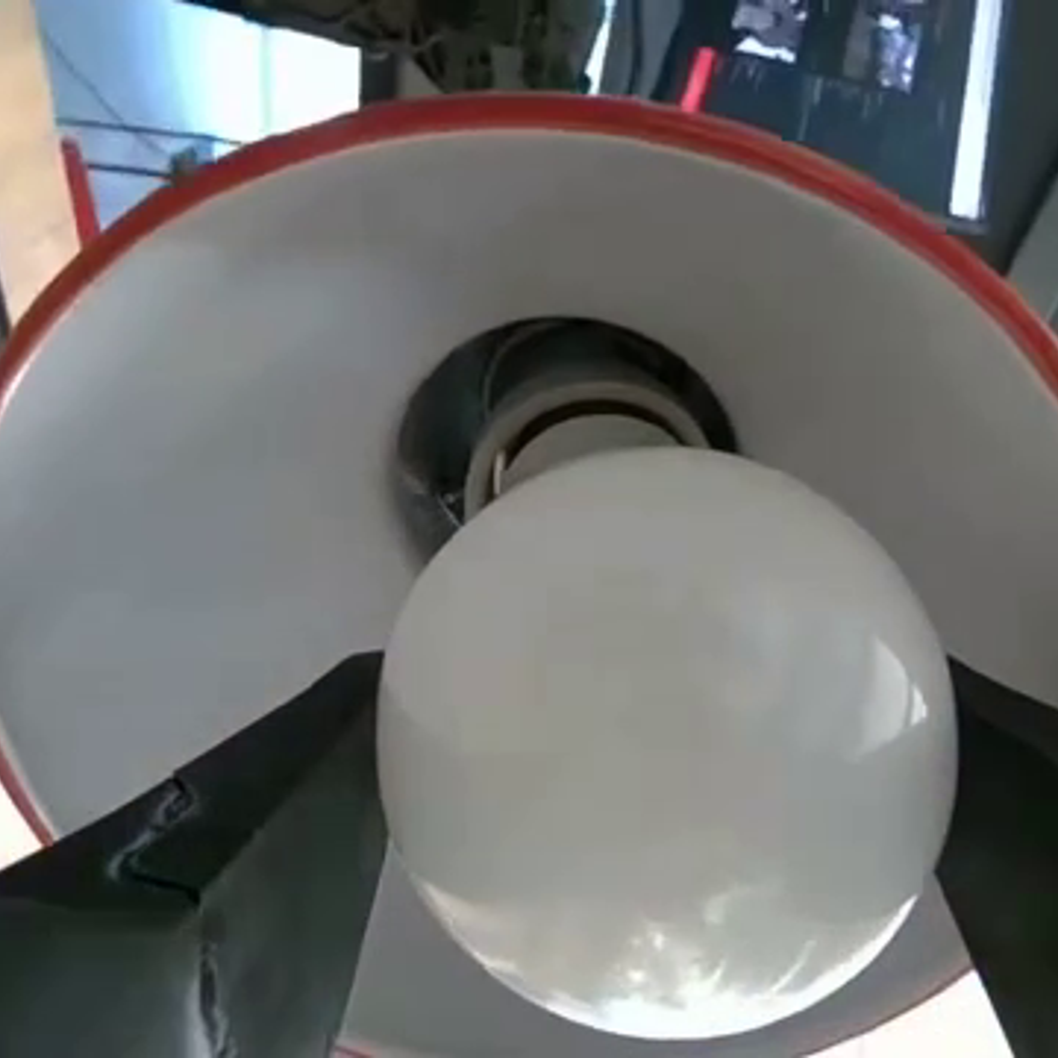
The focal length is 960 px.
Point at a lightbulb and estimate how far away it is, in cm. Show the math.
Location: (668, 745)
Edge pixels: (380, 743), (953, 743)
Span in the image = 953 − 380 = 573 px
Real span ≈ 5.3 cm
Distance = focal length × real span ÷ span in the image = 960 × 5.3 ÷ 573 = 8.9 cm
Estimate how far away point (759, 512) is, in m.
0.089
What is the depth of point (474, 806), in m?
0.084
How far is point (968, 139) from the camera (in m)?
0.857
